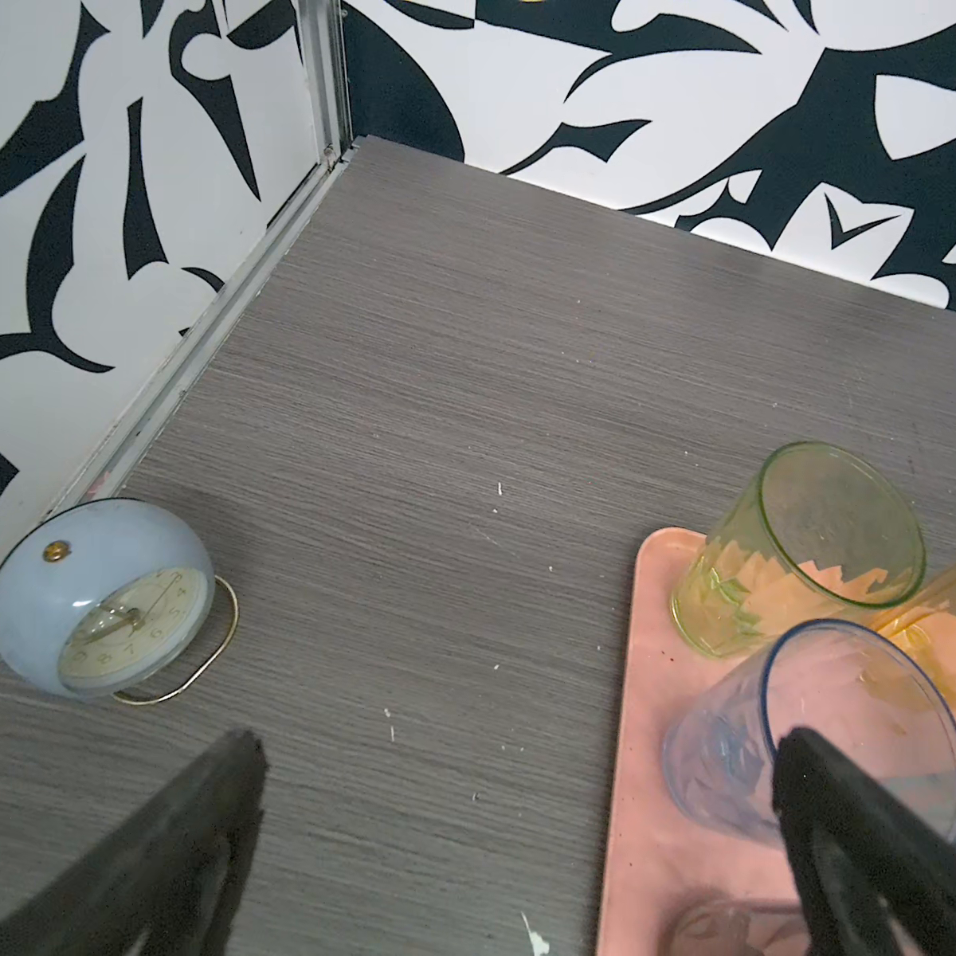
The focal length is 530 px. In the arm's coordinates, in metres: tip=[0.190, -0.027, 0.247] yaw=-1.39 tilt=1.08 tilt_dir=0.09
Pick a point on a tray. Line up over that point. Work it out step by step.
Tray: pixel (672, 864)
Going straight down, the gripper lands at: (437, 830)
Gap right in the image ~ 0.130 m
Gap up in the image ~ -0.016 m
Image right, in the arm's axes = (cos(yaw), sin(yaw)) = (cos(-1.39), sin(-1.39)) = (0.180, -0.984)
Image up, in the arm's axes = (-sin(yaw), cos(yaw)) = (0.984, 0.180)
Move = gap right * image right + gap up * image up = 0.130 * (0.180, -0.984) + (-0.016) * (0.984, 0.180) = (0.008, -0.131) m
New position = tip + move = (0.190, -0.027) + (0.008, -0.131) = (0.198, -0.158) m
Length of the move = sqrt(0.008**2 + (-0.131)**2) = 0.131 m
Lined up to begin with (within 0.02 m)? 0.131 >= 0.02, so no
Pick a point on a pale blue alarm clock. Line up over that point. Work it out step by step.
Pale blue alarm clock: pixel (104, 582)
Going straight down, the gripper lands at: (437, 830)
Gap right in the image ~ -0.160 m
Gap up in the image ~ 0.086 m
Image right, in the arm's axes = (cos(yaw), sin(yaw)) = (cos(-1.39), sin(-1.39)) = (0.180, -0.984)
Image up, in the arm's axes = (-sin(yaw), cos(yaw)) = (0.984, 0.180)
Move = gap right * image right + gap up * image up = -0.160 * (0.180, -0.984) + 0.086 * (0.984, 0.180) = (0.056, 0.173) m
New position = tip + move = (0.190, -0.027) + (0.056, 0.173) = (0.246, 0.146) m
Length of the move = sqrt(0.056**2 + 0.173**2) = 0.182 m
Lined up to begin with (within 0.02 m)? 0.182 >= 0.02, so no
